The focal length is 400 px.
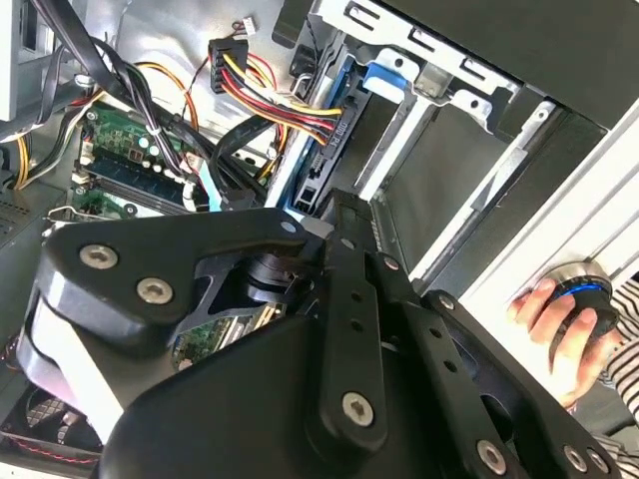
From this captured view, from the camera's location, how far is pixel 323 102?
17.2 centimetres

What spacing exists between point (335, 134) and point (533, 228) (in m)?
0.30

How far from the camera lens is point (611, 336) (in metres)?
0.40

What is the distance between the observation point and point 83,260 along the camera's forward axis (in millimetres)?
69

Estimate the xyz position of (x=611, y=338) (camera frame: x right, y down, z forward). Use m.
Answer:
(0.300, 0.103, 0.399)

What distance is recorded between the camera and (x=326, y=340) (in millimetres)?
75

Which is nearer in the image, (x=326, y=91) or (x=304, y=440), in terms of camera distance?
(x=304, y=440)

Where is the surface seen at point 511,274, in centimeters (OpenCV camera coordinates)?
(20.5, 3.9, 41.6)

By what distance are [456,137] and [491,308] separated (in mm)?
259

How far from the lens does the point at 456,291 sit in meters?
0.20

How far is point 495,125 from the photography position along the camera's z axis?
0.16m

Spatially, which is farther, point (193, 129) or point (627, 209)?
point (627, 209)

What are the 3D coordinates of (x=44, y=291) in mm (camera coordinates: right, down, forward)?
(-46, 9, 67)

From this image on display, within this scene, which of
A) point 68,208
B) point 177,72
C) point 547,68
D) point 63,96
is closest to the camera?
point 547,68

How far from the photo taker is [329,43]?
251 millimetres

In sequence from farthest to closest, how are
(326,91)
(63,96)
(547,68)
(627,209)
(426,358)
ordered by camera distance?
(627,209)
(63,96)
(326,91)
(547,68)
(426,358)

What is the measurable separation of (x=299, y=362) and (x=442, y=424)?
0.03 metres

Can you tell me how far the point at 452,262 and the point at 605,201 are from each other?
27.6cm

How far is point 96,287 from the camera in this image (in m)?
0.07

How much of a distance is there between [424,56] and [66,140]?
0.30 meters

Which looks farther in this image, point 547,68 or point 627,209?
point 627,209

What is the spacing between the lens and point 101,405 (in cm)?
6.2

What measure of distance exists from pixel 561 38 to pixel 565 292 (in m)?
0.33
